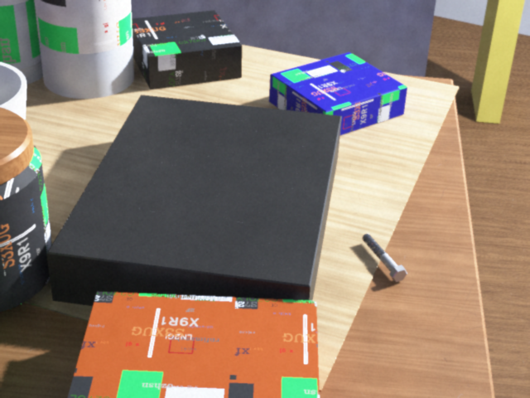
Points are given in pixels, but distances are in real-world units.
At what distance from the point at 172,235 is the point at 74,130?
0.206 m

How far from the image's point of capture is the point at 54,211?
0.606 m

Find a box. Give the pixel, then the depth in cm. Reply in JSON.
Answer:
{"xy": [339, 91], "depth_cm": 70.8}

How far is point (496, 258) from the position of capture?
2089 mm

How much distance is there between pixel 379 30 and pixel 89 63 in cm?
53.2

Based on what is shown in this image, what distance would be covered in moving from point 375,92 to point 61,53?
251 mm

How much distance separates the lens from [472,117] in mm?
2649

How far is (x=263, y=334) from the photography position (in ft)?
1.547

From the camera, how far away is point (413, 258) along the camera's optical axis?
57.9 centimetres

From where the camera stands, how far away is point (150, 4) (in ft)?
3.849

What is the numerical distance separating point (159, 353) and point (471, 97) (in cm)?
242.6

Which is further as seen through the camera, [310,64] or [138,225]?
[310,64]

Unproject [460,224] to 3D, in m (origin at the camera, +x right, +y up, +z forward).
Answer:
(0.133, -0.017, 0.612)

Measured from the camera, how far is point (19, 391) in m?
0.473

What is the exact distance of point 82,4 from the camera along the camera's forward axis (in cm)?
69.4

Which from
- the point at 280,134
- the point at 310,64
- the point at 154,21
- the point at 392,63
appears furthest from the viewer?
the point at 392,63

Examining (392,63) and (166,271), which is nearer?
(166,271)

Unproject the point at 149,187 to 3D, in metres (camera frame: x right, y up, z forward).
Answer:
(-0.073, 0.007, 0.568)
